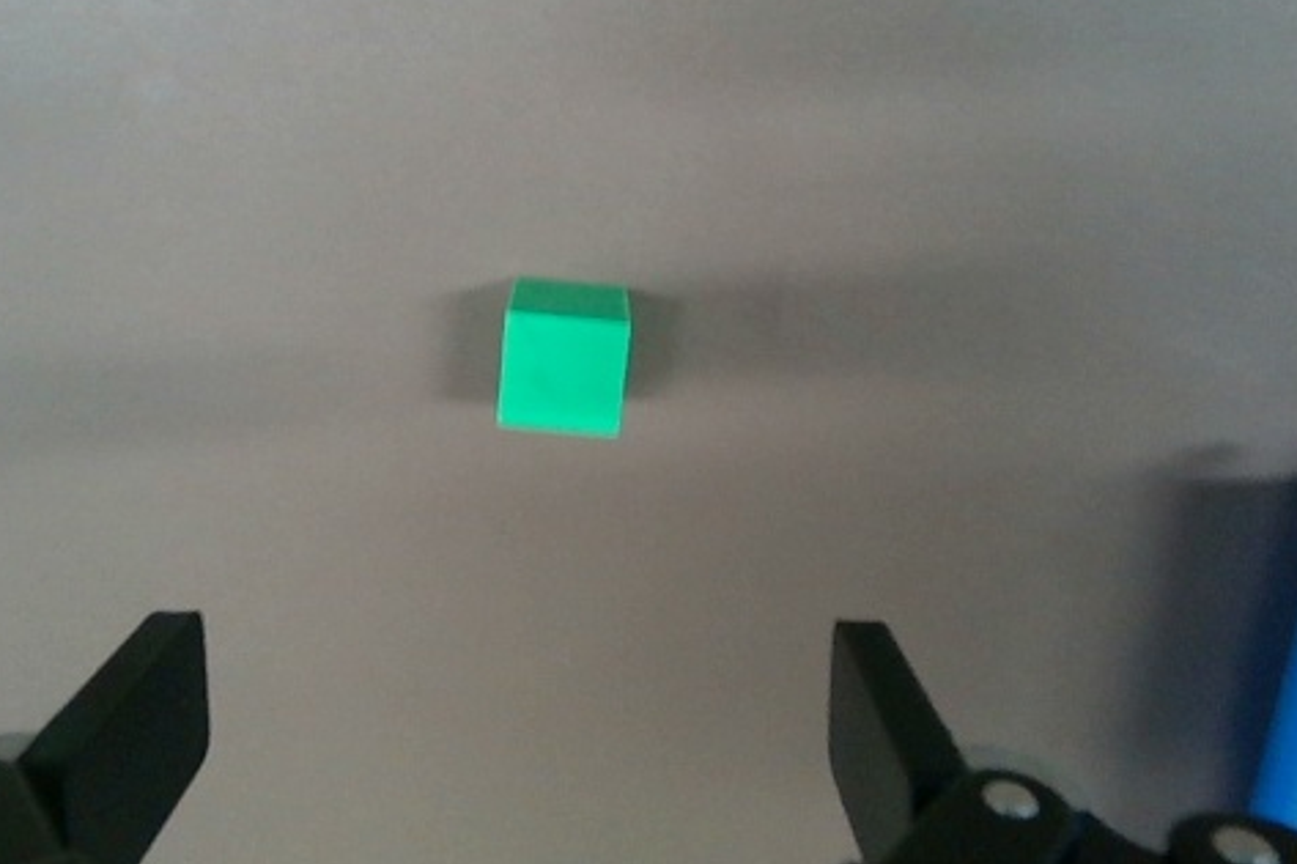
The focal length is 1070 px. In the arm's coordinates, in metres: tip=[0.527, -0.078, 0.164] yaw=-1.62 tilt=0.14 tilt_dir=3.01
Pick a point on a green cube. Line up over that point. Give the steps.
Green cube: at (563, 352)
Where the gripper would land: (555, 397)
Error right in the picture ≈ 0.003 m
Error up in the picture ≈ 0.013 m
Picture right, in the arm's axes = (cos(yaw), sin(yaw)) = (cos(-1.62), sin(-1.62)) = (-0.049, -0.999)
Picture up, in the arm's axes = (-sin(yaw), cos(yaw)) = (0.999, -0.049)
Move = error right × picture right + error up × picture up = 0.003 × (-0.049, -0.999) + 0.013 × (0.999, -0.049) = (0.013, -0.004) m
Target = tip + move = (0.527, -0.078) + (0.013, -0.004) = (0.540, -0.082) m
Length of the move = √(0.013² + (-0.004)²) = 0.014 m
Lined up to begin with (within 0.02 m)? 0.014 < 0.02, so yes
